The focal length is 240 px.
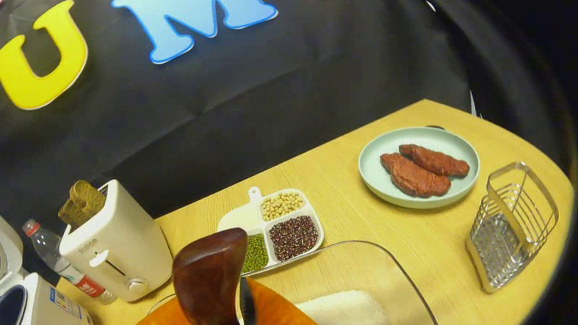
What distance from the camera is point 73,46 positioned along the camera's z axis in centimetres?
31.4

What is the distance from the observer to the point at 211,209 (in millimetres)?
432

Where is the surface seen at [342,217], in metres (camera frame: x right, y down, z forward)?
(0.078, 0.084, 0.319)

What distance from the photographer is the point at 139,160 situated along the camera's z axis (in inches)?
18.60

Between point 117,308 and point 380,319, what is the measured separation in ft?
1.249

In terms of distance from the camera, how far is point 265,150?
572 millimetres

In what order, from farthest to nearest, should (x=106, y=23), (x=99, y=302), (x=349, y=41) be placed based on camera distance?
(x=349, y=41) → (x=106, y=23) → (x=99, y=302)

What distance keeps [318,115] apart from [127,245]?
0.513 metres

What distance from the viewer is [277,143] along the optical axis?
0.575 meters

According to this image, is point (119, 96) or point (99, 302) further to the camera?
point (119, 96)

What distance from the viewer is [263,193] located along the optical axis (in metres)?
0.431

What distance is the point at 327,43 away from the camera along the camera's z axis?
0.529 metres

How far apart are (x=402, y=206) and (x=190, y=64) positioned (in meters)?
0.505

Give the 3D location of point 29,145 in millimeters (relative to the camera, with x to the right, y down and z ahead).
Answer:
(-653, -82, 331)

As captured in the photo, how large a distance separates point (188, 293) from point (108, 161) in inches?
21.54

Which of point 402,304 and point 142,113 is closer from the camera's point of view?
point 402,304

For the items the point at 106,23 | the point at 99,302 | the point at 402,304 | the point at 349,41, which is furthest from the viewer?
the point at 349,41

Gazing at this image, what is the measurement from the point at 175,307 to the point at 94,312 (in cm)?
36.1

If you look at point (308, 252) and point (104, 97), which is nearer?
point (308, 252)

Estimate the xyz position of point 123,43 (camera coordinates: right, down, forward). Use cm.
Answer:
(-33.9, -32.7, 37.5)

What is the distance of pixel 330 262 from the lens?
0.257m

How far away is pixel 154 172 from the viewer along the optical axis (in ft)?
1.624

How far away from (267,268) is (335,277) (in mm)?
84
